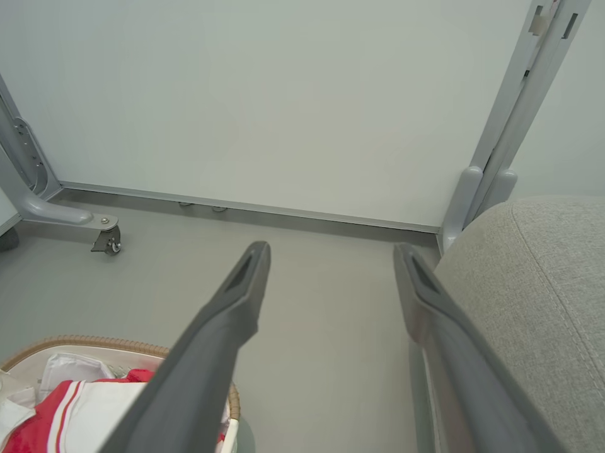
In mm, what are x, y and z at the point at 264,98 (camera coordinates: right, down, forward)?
(-70, -237, 574)

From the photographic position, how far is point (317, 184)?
0.674 m

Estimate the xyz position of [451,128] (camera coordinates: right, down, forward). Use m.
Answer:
(0.274, -0.180, 0.551)

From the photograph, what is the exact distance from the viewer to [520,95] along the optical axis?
0.503 meters

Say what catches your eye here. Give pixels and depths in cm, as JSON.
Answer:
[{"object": "basket", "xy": [12, 378], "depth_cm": 37.2}, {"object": "seat", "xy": [597, 301], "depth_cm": 21.9}]

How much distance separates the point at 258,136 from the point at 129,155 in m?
0.309

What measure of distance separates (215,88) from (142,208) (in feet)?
1.414

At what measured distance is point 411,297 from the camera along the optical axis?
8.6cm

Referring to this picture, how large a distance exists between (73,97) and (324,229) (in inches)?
23.98

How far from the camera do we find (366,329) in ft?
1.893

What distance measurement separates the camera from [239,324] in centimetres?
8.4

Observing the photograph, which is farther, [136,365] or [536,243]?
[136,365]

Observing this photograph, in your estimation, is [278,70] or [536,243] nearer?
[536,243]

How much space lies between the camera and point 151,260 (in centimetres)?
70.4

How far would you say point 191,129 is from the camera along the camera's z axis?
0.640 meters

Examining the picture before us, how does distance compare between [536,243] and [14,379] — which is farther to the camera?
[14,379]

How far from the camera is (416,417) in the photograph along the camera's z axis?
1.521ft

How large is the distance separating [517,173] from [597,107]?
162 millimetres
